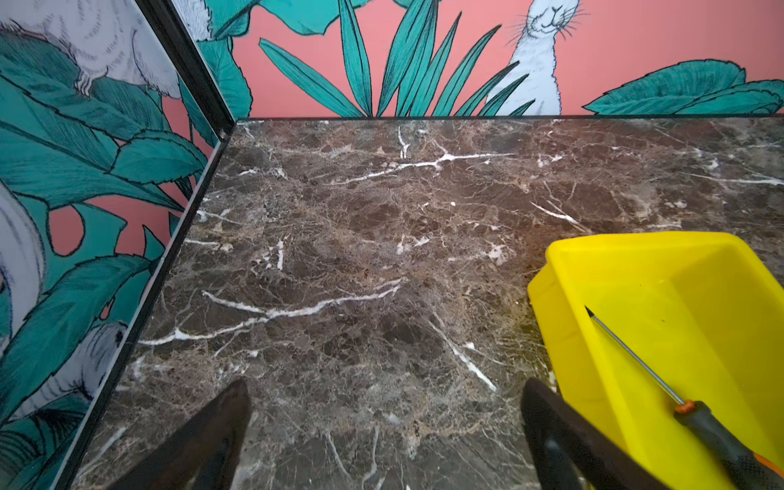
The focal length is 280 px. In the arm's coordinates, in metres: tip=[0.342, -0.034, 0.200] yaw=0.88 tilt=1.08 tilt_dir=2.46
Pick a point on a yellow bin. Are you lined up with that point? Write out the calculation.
Yellow bin: at (684, 293)
Spot straight below the gripper: (386, 425)
Error right in the picture ≈ 0.314 m
Error up in the picture ≈ 0.103 m
Picture right, in the arm's axes = (cos(yaw), sin(yaw)) = (cos(0.88), sin(0.88)) = (0.637, 0.771)
Picture up, in the arm's axes = (-sin(yaw), cos(yaw)) = (-0.771, 0.637)
Move = error right * picture right + error up * picture up = 0.314 * (0.637, 0.771) + 0.103 * (-0.771, 0.637) = (0.121, 0.308) m
Goal = tip + move = (0.342, -0.034) + (0.121, 0.308) = (0.463, 0.274) m
Distance to move = sqrt(0.121^2 + 0.308^2) = 0.331 m
Lined up (within 0.02 m)? 0.331 >= 0.02, so no
